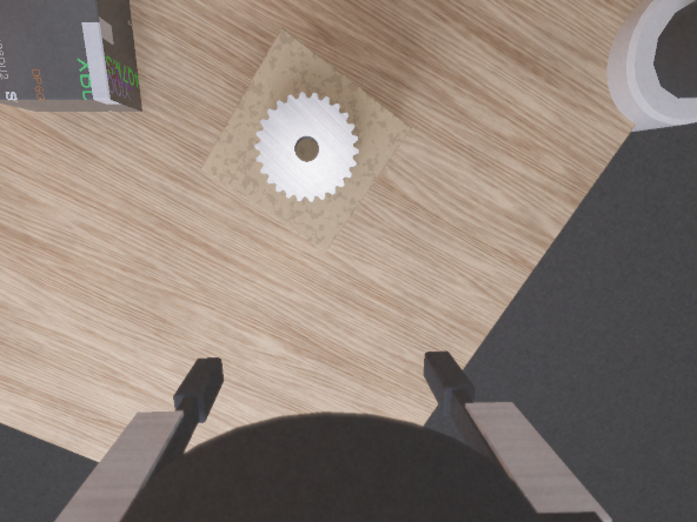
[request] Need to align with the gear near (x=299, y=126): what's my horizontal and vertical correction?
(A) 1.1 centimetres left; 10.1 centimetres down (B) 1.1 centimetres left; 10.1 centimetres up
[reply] (B) 1.1 centimetres left; 10.1 centimetres up
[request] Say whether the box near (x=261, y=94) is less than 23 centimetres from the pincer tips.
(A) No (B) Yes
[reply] (B) Yes
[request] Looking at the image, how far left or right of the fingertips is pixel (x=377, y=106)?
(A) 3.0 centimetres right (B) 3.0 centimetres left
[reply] (A) 3.0 centimetres right
